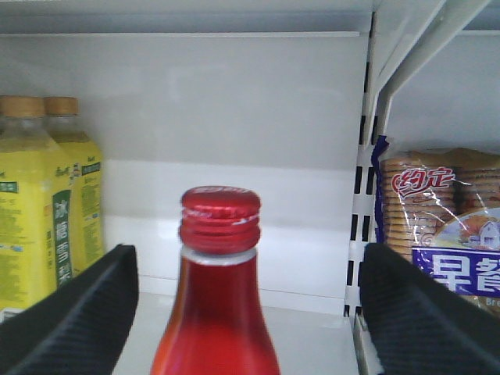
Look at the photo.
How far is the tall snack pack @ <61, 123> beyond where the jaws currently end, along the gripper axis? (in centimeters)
27.0 centimeters.
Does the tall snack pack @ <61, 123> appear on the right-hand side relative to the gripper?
No.
